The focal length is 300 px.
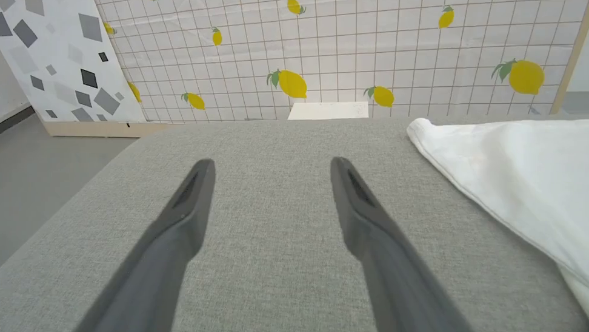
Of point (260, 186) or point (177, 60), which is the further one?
point (177, 60)

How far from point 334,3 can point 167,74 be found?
0.581m

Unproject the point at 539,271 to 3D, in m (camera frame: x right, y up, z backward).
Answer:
(0.149, -0.064, -0.195)

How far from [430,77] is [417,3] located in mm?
201

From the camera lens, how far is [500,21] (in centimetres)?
72.1

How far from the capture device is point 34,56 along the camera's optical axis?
983 mm

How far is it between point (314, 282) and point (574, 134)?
300 millimetres

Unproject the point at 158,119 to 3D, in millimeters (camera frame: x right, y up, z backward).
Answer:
(-520, 176, -1079)

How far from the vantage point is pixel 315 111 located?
887mm

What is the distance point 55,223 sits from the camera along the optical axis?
28.4 cm

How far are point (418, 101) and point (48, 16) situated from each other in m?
1.228

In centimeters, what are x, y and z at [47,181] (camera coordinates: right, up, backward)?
(-92.7, -6.1, -101.4)

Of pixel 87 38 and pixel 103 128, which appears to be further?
pixel 103 128

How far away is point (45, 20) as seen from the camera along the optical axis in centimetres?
88.4

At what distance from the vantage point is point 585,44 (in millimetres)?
869

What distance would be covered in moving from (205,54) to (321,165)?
2.421 feet

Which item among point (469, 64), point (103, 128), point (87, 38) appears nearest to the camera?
point (469, 64)

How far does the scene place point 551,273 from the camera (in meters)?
0.193

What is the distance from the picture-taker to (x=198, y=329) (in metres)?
0.187

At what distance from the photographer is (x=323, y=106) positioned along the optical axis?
90.5 centimetres

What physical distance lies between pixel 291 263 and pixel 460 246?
115 mm

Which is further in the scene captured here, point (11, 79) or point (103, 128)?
point (11, 79)

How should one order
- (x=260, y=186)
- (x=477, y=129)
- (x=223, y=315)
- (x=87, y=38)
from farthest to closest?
1. (x=87, y=38)
2. (x=477, y=129)
3. (x=260, y=186)
4. (x=223, y=315)
